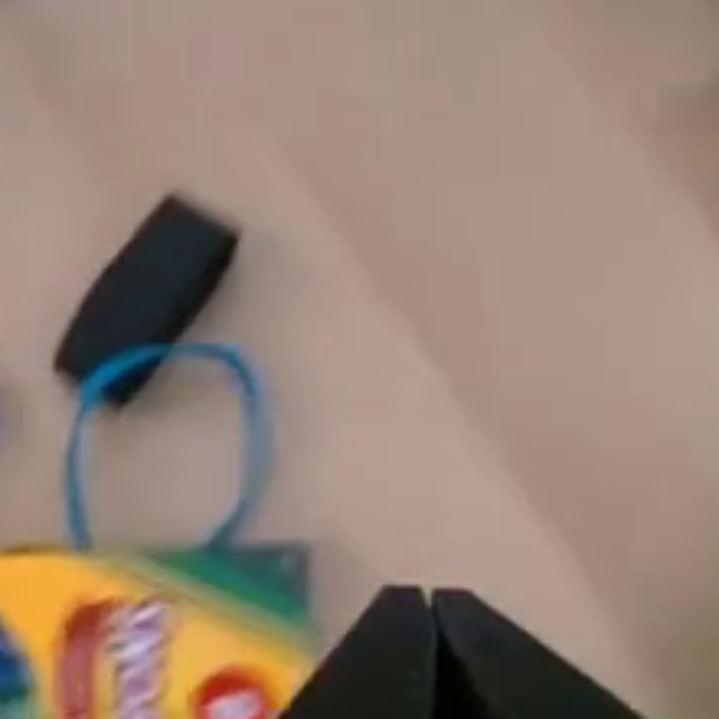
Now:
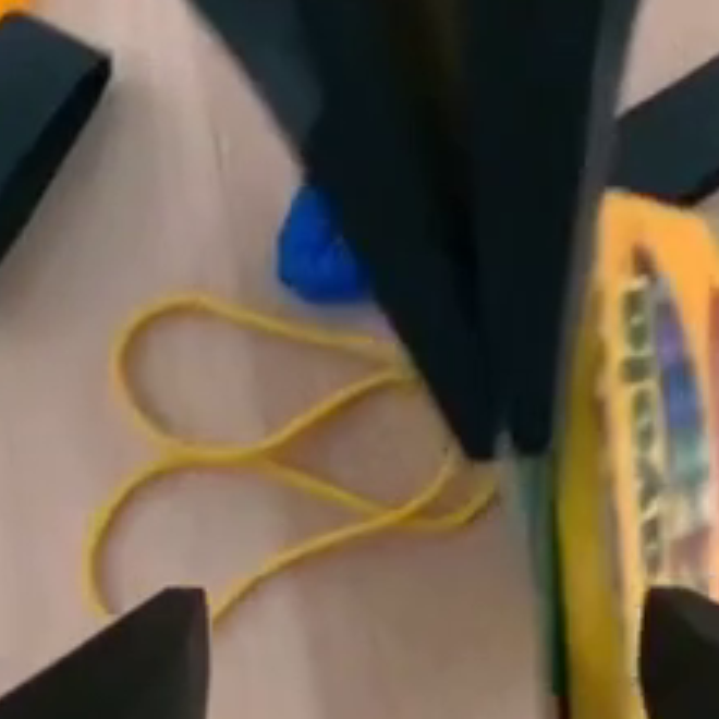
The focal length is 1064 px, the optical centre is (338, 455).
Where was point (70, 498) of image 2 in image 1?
out of view
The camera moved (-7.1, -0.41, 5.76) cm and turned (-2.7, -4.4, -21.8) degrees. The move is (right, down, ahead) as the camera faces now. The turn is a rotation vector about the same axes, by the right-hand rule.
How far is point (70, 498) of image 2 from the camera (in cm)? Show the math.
In image 1: out of view, so can't triangulate
Depth ≈ 19.3 cm
